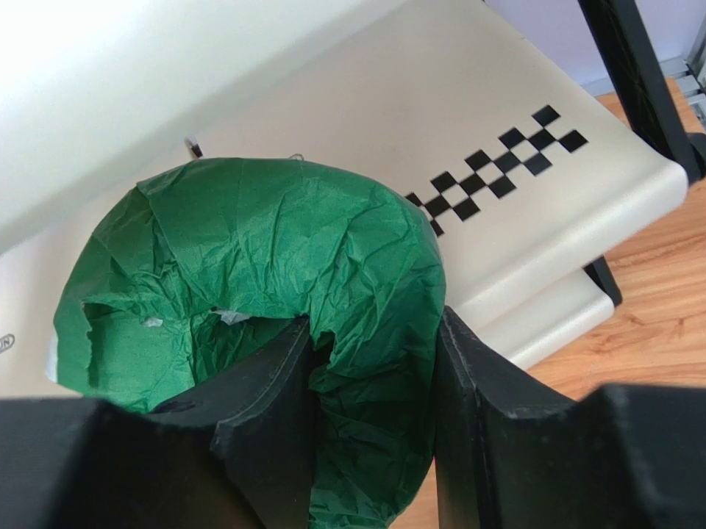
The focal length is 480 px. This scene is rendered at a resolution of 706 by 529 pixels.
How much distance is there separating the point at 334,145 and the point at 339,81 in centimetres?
5.5

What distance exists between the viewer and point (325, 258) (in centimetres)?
12.7

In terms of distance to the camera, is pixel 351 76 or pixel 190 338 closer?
pixel 190 338

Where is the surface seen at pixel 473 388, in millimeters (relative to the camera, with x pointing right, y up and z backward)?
(21, -21, -81)

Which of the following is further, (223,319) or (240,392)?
(223,319)

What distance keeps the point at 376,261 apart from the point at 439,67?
0.780 ft

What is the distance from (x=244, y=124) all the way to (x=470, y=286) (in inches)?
8.06

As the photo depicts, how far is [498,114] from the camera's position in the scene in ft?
0.945

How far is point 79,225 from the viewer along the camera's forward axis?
0.359 metres

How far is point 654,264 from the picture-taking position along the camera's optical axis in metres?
0.439

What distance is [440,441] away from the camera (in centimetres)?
10.7

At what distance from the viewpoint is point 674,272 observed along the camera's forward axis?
0.431 metres

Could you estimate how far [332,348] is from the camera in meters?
0.127

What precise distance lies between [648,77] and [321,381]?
22.5cm

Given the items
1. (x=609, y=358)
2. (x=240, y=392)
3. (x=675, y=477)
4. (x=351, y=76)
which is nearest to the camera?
(x=675, y=477)

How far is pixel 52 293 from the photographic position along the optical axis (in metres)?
0.336

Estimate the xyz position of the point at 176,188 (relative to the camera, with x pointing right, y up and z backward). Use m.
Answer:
(-0.051, 0.022, -0.140)
